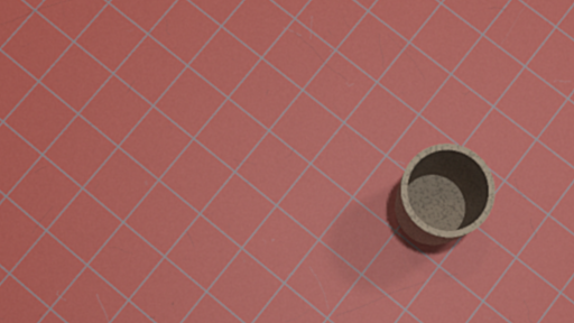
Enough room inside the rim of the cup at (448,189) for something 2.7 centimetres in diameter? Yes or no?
yes
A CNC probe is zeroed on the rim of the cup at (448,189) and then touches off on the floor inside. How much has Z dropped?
approximately 7.1 centimetres
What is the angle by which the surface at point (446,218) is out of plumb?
approximately 90°
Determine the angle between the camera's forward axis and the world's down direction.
approximately 9°
